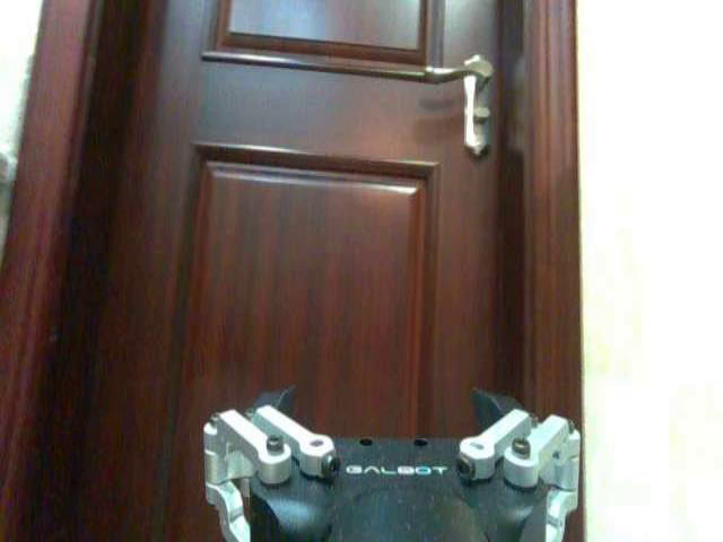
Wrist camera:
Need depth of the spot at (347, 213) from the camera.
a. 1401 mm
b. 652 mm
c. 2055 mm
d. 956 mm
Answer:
b. 652 mm
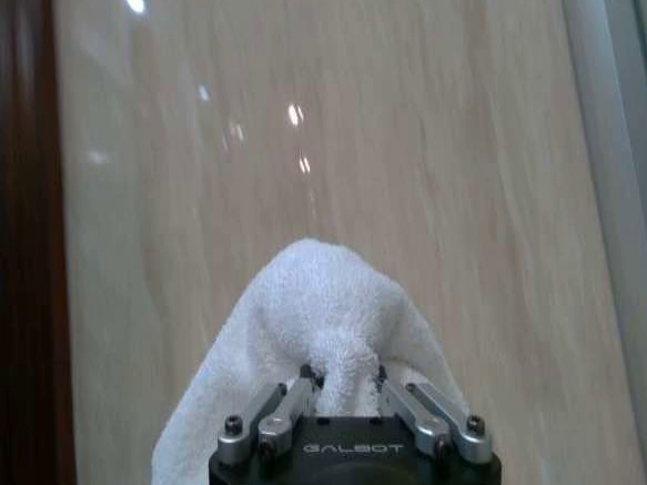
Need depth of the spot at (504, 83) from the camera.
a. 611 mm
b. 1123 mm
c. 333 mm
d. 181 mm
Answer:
c. 333 mm
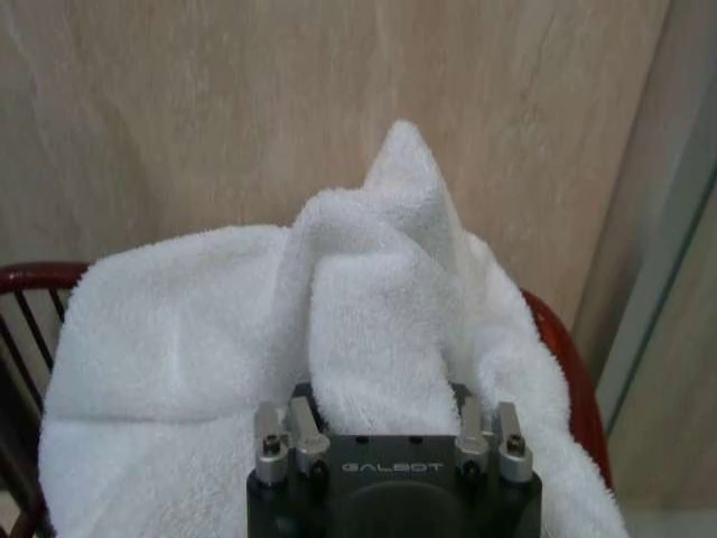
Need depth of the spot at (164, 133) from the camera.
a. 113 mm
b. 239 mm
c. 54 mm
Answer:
b. 239 mm
